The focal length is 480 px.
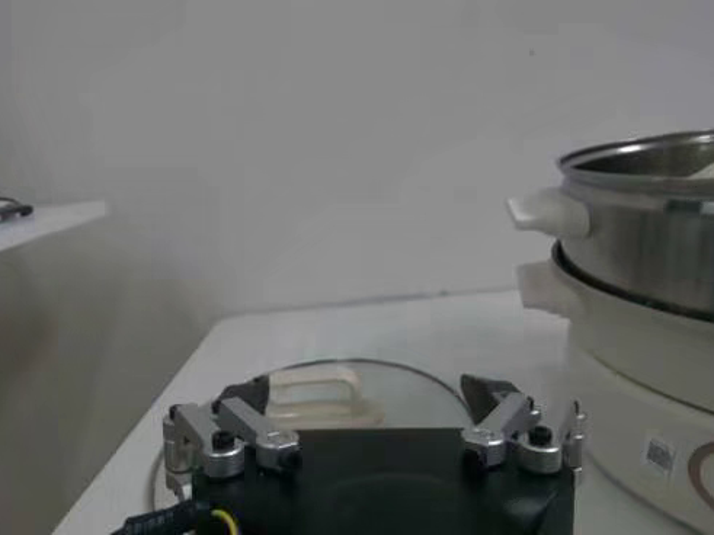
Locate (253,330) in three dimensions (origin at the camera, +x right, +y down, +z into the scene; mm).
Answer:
(-149, 91, 682)

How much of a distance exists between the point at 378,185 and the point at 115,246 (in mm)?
417

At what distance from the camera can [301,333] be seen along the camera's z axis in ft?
2.139

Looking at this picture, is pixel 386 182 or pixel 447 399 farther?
pixel 386 182

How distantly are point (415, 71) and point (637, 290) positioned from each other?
0.455 m

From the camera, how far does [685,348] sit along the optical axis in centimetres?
26.7

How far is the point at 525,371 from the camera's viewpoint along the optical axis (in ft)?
1.654

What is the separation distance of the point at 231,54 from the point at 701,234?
1.939 feet

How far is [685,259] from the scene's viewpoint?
254mm

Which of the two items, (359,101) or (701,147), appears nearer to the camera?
(701,147)

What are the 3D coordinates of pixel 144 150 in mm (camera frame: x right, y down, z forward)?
(-310, -170, 684)

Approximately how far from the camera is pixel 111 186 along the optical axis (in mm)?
703

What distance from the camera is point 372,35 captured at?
2.056ft

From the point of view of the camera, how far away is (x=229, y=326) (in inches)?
27.75

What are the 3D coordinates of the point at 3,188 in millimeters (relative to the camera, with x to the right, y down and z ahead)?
(-543, -122, 711)

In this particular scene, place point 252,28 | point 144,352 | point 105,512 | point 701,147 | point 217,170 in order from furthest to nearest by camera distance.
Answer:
1. point 144,352
2. point 217,170
3. point 252,28
4. point 701,147
5. point 105,512

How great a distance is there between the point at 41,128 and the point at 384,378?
0.613 metres

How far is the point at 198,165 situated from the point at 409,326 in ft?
1.244

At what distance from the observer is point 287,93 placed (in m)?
0.653

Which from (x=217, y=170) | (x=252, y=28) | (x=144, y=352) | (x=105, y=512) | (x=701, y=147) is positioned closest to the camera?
(x=105, y=512)

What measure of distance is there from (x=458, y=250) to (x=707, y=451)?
0.458 metres

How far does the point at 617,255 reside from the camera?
0.294 metres

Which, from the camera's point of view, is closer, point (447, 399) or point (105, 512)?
point (105, 512)
